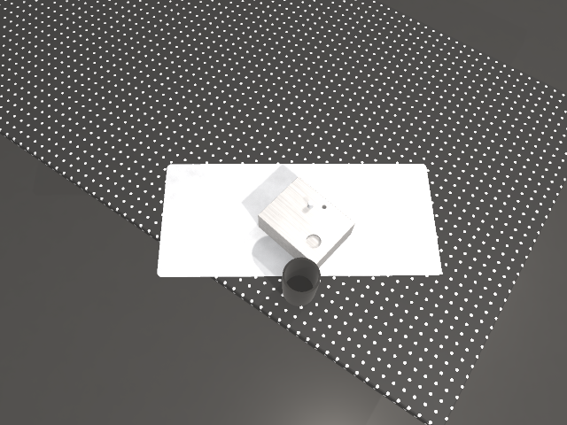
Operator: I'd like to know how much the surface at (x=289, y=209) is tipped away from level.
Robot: ~0 deg
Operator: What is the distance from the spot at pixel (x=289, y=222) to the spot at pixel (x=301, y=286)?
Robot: ~0.107 m
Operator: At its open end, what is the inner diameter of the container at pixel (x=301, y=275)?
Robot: ~0.050 m
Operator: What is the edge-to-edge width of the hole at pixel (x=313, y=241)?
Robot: ~0.024 m
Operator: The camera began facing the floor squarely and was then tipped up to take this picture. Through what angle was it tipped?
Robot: ~24 deg
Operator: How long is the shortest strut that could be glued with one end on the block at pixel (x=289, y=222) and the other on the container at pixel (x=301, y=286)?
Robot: ~0.007 m
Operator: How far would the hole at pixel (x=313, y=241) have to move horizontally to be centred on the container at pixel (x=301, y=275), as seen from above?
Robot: ~0.070 m
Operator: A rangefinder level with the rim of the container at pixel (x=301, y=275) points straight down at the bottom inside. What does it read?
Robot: ~0.080 m
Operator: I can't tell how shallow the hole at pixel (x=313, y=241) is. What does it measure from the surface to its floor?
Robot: ~0.006 m
